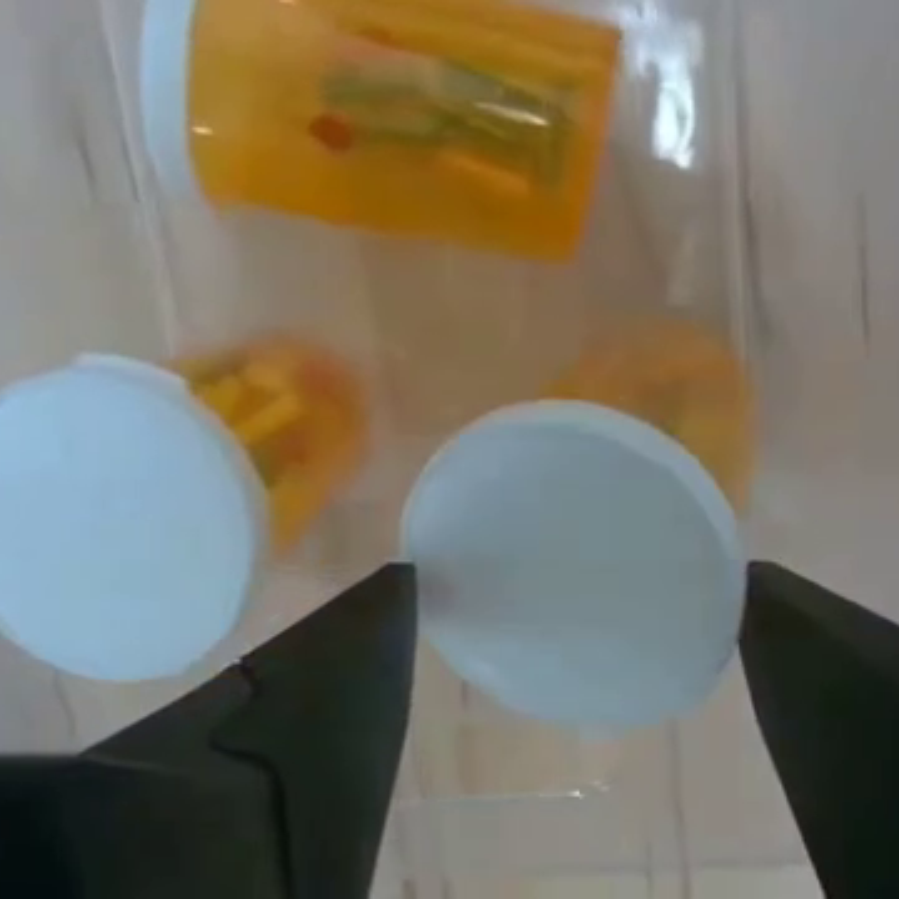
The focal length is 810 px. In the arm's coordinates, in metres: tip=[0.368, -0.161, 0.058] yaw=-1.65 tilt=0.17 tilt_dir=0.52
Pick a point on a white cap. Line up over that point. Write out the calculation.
White cap: at (103, 513)
Where the gripper would land: (581, 591)
Offset right in the picture ≈ -0.065 m
Offset up in the picture ≈ 0.010 m
Picture right, in the arm's axes = (cos(yaw), sin(yaw)) = (cos(-1.65), sin(-1.65)) = (-0.079, -0.997)
Picture up, in the arm's axes = (-sin(yaw), cos(yaw)) = (0.997, -0.079)
Move = offset right × picture right + offset up × picture up = -0.065 × (-0.079, -0.997) + 0.010 × (0.997, -0.079) = (0.015, 0.064) m
Target = tip + move = (0.368, -0.161) + (0.015, 0.064) = (0.383, -0.097) m
Length of the move = √(0.015² + 0.064²) = 0.066 m
Already lined up (within 0.02 m)? 0.066 ≥ 0.02, so no
